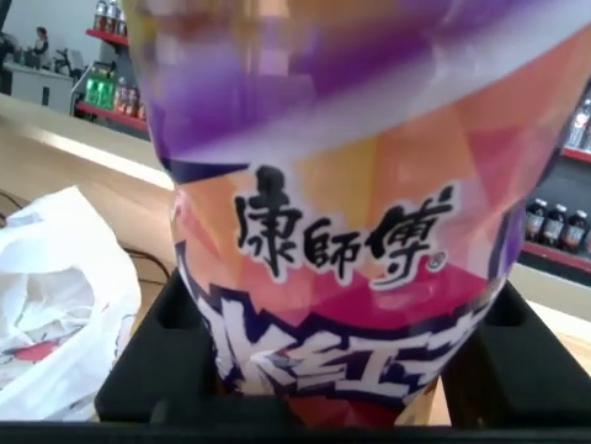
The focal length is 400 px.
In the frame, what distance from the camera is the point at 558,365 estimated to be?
0.237 ft

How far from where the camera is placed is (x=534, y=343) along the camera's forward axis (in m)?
0.08

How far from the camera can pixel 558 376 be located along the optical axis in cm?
7.0

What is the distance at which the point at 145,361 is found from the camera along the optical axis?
0.239ft

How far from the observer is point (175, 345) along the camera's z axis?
3.02 inches

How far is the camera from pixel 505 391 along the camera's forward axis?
0.07 metres

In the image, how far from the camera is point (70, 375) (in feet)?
0.99
